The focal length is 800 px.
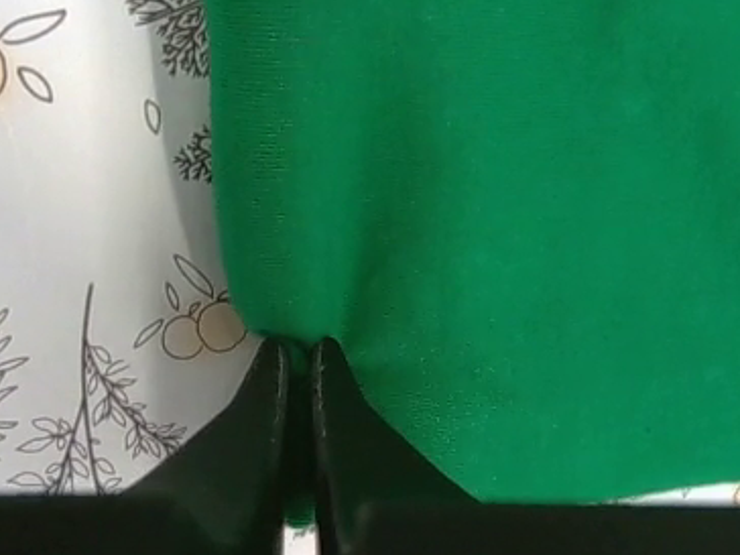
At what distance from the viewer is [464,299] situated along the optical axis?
0.15 meters

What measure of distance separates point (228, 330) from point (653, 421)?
0.304 ft

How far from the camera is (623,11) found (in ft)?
0.48

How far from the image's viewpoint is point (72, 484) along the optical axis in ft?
0.49

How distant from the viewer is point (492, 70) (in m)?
0.14

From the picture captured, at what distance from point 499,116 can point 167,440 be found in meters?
0.09

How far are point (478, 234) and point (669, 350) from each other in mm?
52

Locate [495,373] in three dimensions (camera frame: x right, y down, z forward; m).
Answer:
(0.024, 0.019, 0.159)

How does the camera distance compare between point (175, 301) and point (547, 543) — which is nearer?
point (547, 543)

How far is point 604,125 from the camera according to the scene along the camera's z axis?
15.3 centimetres

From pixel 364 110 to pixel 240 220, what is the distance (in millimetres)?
29

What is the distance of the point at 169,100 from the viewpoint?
133 mm

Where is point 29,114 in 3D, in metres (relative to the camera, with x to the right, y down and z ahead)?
(-0.056, -0.027, 0.127)

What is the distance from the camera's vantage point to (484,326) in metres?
0.16

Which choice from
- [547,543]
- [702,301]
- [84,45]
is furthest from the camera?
[702,301]

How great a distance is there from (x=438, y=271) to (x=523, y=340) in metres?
0.02

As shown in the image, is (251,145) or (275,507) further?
(251,145)

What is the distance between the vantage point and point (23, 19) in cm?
12.2

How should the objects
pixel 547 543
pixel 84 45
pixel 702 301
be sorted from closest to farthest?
1. pixel 547 543
2. pixel 84 45
3. pixel 702 301

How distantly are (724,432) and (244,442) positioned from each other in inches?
5.04

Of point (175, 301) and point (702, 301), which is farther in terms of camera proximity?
point (702, 301)

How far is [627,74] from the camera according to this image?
0.495 feet

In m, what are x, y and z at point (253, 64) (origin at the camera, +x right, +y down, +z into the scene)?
(-0.019, -0.035, 0.130)
